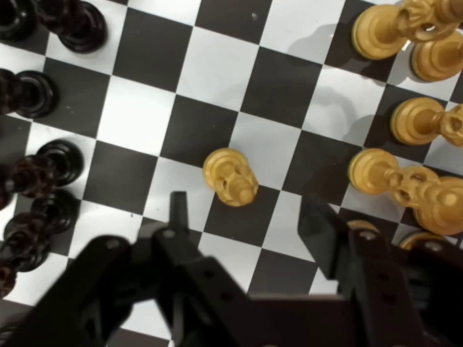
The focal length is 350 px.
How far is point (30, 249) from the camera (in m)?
0.172
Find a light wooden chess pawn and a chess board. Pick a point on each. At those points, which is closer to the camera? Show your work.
Light wooden chess pawn: at (228, 174), depth ~ 18.0 cm
Chess board: at (237, 73), depth ~ 20.8 cm
Compare the depths: 18.0 < 20.8
Closer to the camera: light wooden chess pawn
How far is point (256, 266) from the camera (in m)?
0.230
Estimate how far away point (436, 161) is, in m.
0.218
